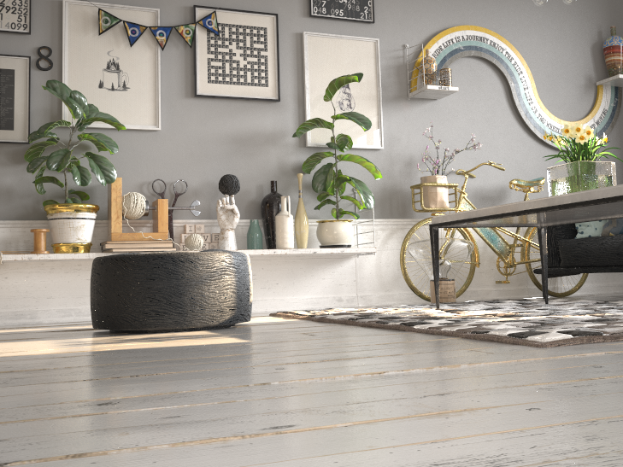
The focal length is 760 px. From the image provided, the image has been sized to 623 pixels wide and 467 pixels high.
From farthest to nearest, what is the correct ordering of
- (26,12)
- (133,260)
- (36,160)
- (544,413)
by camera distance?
(26,12) → (36,160) → (133,260) → (544,413)

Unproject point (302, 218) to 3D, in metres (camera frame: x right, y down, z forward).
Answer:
(-0.06, -0.10, 4.81)

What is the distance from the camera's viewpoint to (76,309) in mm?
4519

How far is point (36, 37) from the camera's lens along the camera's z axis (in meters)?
4.54

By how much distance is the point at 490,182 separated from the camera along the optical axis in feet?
18.5

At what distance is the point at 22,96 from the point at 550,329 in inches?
135

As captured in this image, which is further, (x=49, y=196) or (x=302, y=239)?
(x=302, y=239)

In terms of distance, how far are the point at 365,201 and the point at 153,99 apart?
1483 mm

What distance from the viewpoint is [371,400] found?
132 centimetres

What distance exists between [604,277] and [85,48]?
4.21m

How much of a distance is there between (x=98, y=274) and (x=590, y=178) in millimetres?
2200

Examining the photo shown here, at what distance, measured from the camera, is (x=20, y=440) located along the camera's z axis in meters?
1.07

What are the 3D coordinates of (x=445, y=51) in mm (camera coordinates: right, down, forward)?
(996, -1351, 5523)

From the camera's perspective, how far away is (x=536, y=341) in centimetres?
214

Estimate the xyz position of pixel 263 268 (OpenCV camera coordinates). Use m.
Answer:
(-0.31, 0.23, 4.95)

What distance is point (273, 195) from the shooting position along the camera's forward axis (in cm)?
485

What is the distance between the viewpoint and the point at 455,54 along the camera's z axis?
5556 mm

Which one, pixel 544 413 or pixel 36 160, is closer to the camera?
pixel 544 413

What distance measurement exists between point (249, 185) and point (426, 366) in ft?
11.0

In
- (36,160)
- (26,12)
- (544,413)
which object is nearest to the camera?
(544,413)

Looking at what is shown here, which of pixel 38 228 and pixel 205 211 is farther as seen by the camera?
pixel 205 211

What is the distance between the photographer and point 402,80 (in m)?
5.42

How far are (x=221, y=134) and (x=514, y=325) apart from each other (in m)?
2.81
